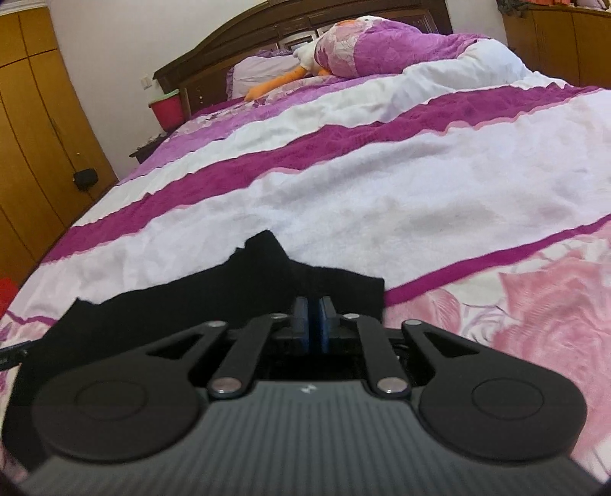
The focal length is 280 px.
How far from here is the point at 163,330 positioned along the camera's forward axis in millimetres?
200

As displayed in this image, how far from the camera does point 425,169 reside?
0.241 metres

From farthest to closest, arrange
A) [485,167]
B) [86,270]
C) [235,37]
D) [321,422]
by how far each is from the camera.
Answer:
[235,37] > [86,270] > [485,167] > [321,422]

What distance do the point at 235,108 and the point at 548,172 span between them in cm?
136.4

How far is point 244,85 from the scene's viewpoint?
1.545 m

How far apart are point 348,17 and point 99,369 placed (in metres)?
2.019

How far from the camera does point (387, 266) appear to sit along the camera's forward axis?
0.620 ft

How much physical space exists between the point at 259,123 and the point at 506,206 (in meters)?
0.570

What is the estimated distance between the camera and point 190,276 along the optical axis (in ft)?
0.797

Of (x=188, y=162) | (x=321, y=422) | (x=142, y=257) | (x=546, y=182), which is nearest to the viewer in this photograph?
(x=321, y=422)

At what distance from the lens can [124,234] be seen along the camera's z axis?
43.5cm

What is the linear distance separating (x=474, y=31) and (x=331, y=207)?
2168 millimetres

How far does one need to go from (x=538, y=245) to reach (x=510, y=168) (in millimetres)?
94

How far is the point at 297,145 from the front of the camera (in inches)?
16.78

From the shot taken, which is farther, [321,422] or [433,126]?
[433,126]

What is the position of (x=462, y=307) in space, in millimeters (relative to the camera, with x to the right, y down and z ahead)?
(86, 40, 140)

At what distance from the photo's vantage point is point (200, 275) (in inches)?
9.37

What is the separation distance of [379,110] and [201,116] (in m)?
1.349

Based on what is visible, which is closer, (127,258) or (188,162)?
(127,258)

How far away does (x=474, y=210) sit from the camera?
0.183 metres

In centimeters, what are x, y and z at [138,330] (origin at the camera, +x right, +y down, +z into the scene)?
(-15.4, 8.5, 21.2)

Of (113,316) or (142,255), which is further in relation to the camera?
(142,255)

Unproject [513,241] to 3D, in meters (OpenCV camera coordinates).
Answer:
(0.134, 0.004, 0.152)
